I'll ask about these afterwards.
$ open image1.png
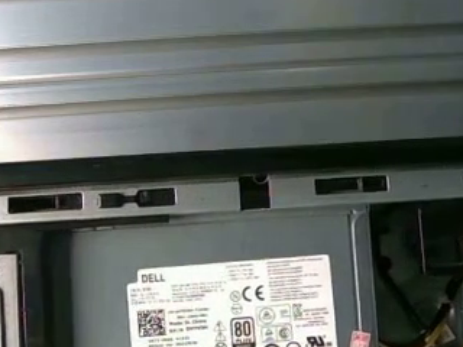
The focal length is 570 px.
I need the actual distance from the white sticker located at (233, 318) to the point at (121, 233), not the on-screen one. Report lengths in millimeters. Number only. 53
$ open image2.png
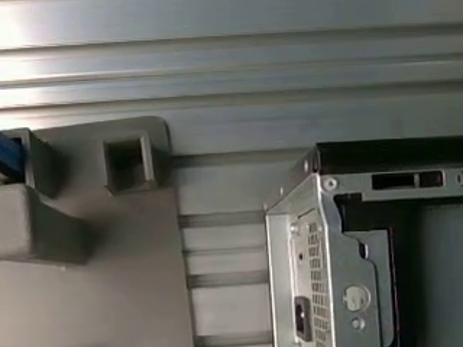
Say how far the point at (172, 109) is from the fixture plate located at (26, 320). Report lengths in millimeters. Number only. 165
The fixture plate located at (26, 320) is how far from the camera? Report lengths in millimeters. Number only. 349
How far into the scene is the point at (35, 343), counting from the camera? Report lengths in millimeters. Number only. 347
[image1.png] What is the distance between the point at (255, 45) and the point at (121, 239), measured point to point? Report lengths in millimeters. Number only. 218
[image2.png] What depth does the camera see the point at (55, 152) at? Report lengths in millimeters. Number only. 367
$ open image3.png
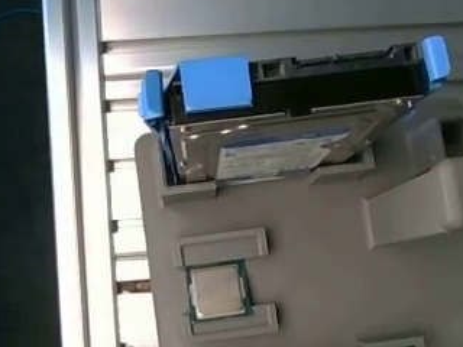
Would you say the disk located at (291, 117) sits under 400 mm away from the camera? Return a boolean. true
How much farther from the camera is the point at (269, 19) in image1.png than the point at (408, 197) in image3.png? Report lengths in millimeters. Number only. 106
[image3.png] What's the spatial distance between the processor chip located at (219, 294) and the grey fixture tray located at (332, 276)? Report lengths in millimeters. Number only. 73
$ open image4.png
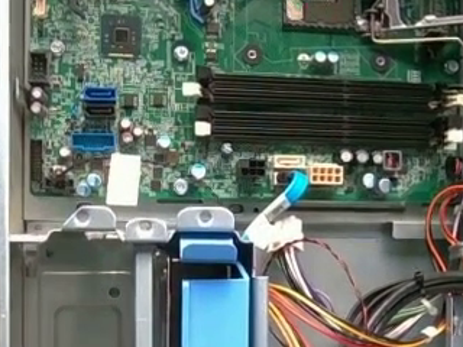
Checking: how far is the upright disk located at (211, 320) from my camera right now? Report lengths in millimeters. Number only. 173
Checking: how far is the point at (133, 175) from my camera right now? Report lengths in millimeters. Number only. 254
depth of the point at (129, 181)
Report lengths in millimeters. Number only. 253
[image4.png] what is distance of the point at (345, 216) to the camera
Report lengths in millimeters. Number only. 343
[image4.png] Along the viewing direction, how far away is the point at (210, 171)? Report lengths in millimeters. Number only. 320
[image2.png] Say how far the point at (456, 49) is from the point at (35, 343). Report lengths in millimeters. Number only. 338
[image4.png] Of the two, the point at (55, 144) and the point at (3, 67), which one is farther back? point at (55, 144)
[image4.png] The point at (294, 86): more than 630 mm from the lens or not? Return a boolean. false
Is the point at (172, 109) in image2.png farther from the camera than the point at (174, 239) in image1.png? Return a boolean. true
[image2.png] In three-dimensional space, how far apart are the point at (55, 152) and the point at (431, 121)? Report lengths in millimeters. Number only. 248
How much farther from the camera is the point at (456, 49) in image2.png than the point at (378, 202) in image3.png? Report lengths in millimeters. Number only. 55
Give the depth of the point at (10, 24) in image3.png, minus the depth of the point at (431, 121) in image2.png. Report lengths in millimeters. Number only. 828
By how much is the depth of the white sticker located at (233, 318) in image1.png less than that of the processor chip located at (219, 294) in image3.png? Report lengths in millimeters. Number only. 135
